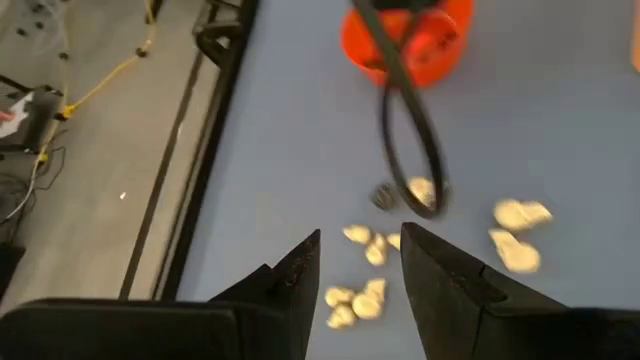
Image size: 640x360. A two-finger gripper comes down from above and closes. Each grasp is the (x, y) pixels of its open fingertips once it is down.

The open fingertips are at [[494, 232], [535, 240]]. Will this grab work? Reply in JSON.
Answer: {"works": false, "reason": "finger_hits_object"}

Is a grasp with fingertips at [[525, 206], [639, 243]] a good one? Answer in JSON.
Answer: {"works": false, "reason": "finger_hits_object"}

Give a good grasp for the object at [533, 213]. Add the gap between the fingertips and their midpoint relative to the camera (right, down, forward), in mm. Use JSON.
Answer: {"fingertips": [[475, 225], [558, 248]], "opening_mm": 53, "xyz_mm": [137, 38, 231]}

